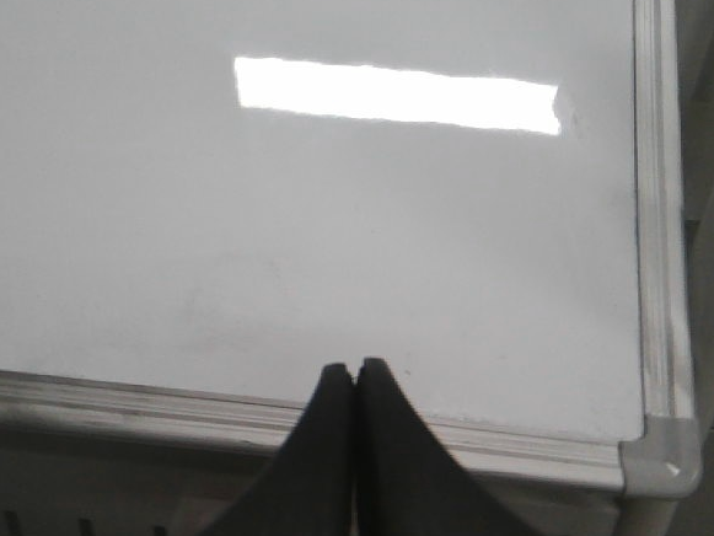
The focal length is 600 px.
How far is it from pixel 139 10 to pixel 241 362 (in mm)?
174

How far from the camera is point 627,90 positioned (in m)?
0.284

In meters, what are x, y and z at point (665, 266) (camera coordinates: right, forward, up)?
(0.133, 0.262, 0.001)

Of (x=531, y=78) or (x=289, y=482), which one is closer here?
(x=289, y=482)

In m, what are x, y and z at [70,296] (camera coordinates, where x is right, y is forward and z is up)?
(-0.119, 0.252, -0.012)

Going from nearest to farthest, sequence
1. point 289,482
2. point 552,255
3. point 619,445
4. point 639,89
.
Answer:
point 289,482 → point 619,445 → point 552,255 → point 639,89

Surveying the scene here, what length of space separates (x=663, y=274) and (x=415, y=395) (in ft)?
0.390

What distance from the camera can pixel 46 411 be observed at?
0.240 metres

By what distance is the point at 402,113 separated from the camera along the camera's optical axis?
27.7cm

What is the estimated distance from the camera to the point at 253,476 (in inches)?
10.35

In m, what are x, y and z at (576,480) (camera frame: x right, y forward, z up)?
(0.083, 0.234, -0.080)

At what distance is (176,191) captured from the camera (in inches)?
10.41

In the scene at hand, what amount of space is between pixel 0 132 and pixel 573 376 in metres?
0.270

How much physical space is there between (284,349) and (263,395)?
2.0 centimetres

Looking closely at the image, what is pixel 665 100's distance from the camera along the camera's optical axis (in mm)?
281

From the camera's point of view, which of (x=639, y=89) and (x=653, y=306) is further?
(x=639, y=89)

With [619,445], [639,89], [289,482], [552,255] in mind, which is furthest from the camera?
[639,89]

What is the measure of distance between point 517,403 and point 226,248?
13.7 cm

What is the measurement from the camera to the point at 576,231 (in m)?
0.266

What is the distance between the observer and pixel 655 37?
0.289m

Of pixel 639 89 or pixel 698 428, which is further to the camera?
pixel 639 89

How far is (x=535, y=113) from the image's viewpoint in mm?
280

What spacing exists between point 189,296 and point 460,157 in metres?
0.134
